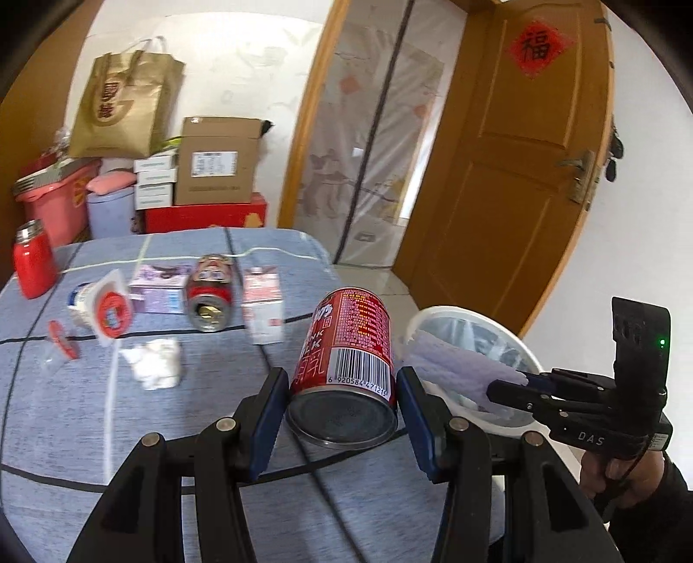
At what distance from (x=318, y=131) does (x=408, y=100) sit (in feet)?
1.744

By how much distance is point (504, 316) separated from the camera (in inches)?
31.56

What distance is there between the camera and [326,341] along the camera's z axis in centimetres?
12.2

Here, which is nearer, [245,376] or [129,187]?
[245,376]

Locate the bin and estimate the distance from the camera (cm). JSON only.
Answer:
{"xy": [476, 315], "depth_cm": 41.3}

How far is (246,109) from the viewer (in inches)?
26.89

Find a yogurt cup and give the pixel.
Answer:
[100, 303]

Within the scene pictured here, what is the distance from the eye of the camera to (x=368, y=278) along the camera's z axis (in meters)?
1.569

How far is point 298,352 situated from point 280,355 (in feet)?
0.062

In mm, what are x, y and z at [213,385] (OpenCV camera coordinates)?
(-112, 71, 203)

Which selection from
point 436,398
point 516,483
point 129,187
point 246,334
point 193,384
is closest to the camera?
point 516,483

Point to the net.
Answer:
(455, 364)

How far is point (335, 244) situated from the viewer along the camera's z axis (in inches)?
58.76

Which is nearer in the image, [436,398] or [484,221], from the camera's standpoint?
[436,398]

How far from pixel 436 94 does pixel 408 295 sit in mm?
1217

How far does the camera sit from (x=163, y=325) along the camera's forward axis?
238mm

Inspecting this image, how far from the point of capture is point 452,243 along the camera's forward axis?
1155 millimetres

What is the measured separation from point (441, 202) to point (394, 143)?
1.328 feet

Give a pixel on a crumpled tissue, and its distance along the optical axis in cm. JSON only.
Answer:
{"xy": [156, 364], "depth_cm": 16.7}

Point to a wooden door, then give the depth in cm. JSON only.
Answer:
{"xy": [519, 173], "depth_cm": 72.1}

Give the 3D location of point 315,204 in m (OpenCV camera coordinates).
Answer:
(-0.141, -0.502, 1.296)

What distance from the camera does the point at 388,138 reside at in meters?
1.193

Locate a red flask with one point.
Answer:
(32,264)
